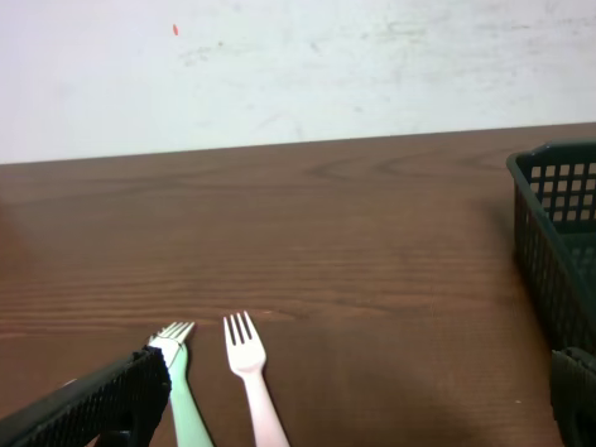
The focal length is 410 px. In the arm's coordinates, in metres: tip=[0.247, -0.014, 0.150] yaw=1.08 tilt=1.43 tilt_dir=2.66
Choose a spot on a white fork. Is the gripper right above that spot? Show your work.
White fork: at (244, 345)
Going straight down, the gripper lands: below the picture
Gap right in the picture ≈ -0.090 m
Gap up in the picture ≈ 0.143 m
Picture right, in the arm's axes = (cos(yaw), sin(yaw)) = (cos(1.08), sin(1.08)) = (0.471, 0.882)
Picture up, in the arm's axes = (-sin(yaw), cos(yaw)) = (-0.882, 0.471)
Move = gap right * picture right + gap up * picture up = -0.090 * (0.471, 0.882) + 0.143 * (-0.882, 0.471) = (-0.169, -0.012) m
New position = tip + move = (0.247, -0.014) + (-0.169, -0.012) = (0.078, -0.026) m
Length of the move = sqrt((-0.169)^2 + (-0.012)^2) = 0.169 m
Lined up (within 0.02 m)? 0.169 >= 0.02, so no
